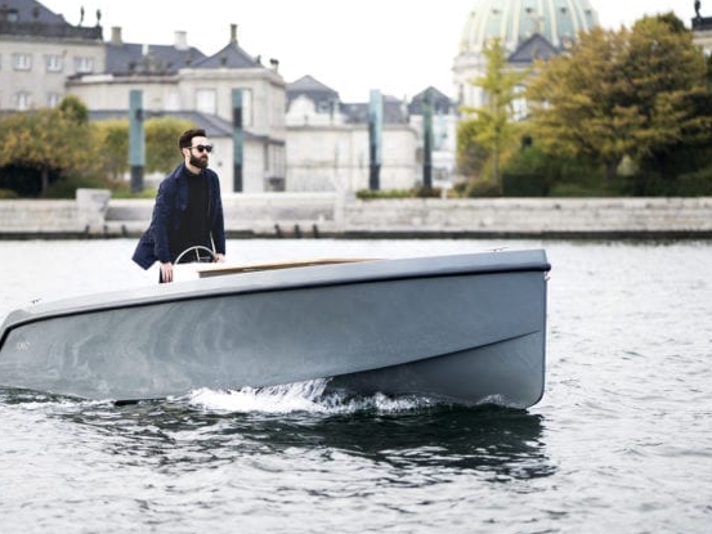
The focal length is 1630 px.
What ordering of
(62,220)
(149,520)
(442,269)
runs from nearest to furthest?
(149,520) → (442,269) → (62,220)

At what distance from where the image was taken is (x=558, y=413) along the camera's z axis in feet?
43.8

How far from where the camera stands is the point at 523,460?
1108cm

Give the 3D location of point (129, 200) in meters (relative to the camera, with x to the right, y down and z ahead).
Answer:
(-9.24, -2.73, 66.52)

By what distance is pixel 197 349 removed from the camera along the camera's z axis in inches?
481

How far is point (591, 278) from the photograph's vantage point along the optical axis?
110ft

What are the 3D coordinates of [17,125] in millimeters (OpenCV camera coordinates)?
(-14615, -6113, 70333)

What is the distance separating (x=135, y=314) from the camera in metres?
12.2

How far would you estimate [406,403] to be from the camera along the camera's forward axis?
12597mm

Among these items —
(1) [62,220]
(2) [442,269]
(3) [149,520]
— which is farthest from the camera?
(1) [62,220]

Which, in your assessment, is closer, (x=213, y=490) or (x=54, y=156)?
(x=213, y=490)

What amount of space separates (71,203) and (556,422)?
52.9 m

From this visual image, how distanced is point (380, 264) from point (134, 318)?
1.97 meters

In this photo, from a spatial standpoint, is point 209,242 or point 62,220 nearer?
point 209,242

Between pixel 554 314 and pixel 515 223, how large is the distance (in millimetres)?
36855

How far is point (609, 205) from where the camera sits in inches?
2393

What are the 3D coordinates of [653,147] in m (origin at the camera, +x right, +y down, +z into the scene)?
(11.77, -4.74, 64.80)

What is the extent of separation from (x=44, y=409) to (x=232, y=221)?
50.4m

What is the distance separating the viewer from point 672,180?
2529 inches

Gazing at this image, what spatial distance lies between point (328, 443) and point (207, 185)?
8.19 feet

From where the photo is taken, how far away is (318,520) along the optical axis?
365 inches

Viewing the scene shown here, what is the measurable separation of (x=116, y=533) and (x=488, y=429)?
3932mm

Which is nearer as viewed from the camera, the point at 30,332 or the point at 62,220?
the point at 30,332
